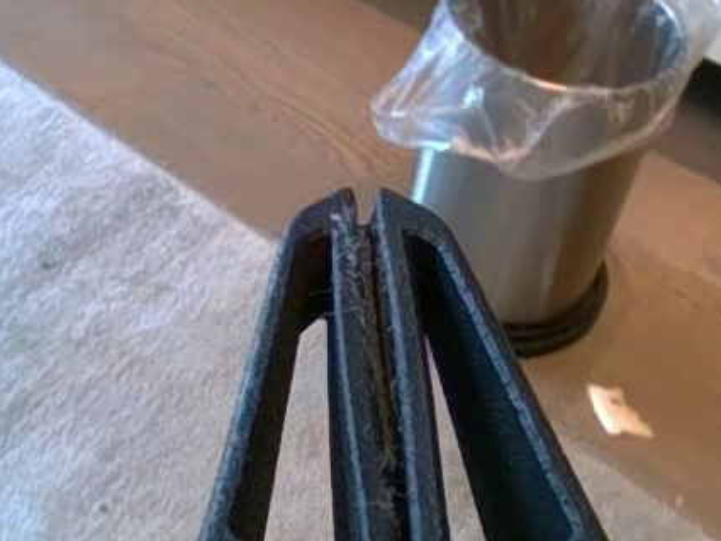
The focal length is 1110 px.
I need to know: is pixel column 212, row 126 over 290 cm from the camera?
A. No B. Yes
A
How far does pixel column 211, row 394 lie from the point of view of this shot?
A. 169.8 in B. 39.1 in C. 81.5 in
B
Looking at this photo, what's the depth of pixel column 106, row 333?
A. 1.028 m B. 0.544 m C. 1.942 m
A
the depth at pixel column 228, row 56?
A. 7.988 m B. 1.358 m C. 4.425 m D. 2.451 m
B
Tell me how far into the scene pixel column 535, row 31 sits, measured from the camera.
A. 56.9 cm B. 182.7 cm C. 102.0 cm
C
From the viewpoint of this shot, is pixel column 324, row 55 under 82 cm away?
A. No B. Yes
A
